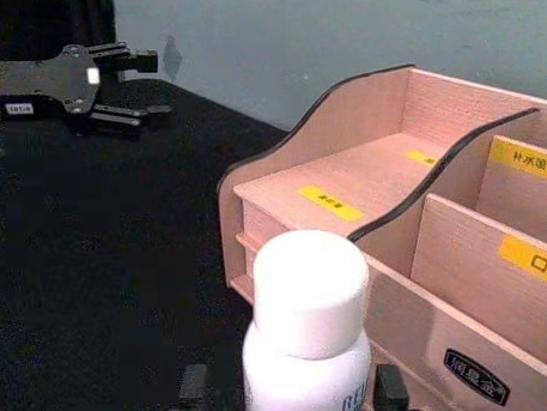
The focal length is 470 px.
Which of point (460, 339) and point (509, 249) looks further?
point (509, 249)

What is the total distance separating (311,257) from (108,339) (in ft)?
0.715

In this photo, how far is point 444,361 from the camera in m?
0.208

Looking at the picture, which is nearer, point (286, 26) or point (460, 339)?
point (460, 339)

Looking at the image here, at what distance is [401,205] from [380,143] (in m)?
0.137

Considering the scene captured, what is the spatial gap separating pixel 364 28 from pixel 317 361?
1.436 ft

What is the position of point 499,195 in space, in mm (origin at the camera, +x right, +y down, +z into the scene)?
(140, -6, 292)

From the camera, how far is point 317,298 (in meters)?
0.129

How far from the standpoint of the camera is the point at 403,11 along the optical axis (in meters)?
0.461

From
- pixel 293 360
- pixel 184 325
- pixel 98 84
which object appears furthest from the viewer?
pixel 98 84

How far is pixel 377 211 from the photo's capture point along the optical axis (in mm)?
290

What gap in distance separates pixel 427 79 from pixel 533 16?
0.097m

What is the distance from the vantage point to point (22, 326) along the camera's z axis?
0.319 metres

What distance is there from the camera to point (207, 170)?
53.7 cm

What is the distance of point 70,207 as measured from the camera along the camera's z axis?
1.520 ft

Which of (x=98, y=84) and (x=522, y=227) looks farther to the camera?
(x=98, y=84)

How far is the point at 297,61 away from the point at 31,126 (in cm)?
38.4

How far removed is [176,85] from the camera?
84.5cm

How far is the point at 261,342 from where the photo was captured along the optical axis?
14.6 cm

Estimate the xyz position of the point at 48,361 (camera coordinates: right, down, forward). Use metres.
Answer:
(-0.143, 0.099, 0.292)

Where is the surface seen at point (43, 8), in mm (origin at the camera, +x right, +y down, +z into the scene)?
(-427, -364, 887)

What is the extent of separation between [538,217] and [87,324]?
0.976 feet

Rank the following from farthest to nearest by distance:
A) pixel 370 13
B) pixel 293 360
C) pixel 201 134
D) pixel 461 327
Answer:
pixel 201 134
pixel 370 13
pixel 461 327
pixel 293 360
